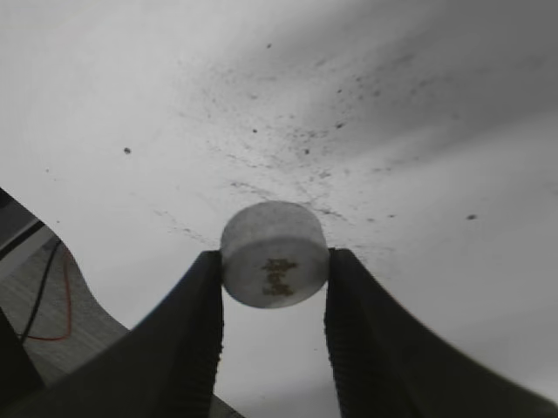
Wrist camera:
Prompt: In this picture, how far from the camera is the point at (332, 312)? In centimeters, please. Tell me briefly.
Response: I'd say 10.6cm.

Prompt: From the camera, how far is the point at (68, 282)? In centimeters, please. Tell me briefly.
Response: 149.6cm or so.

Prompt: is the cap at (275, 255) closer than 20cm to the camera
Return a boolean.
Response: True

